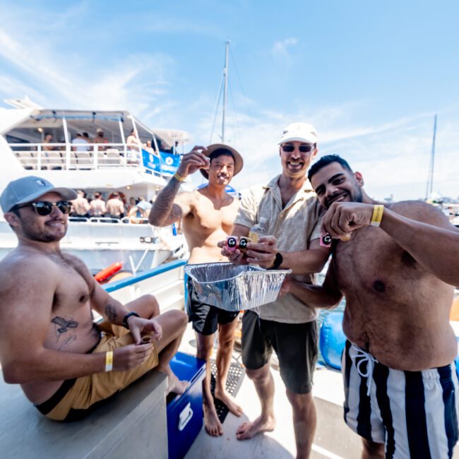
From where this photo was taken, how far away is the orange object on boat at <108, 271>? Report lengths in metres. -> 4.162
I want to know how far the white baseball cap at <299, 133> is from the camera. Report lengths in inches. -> 50.8
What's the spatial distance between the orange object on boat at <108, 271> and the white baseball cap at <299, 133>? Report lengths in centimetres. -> 371.4
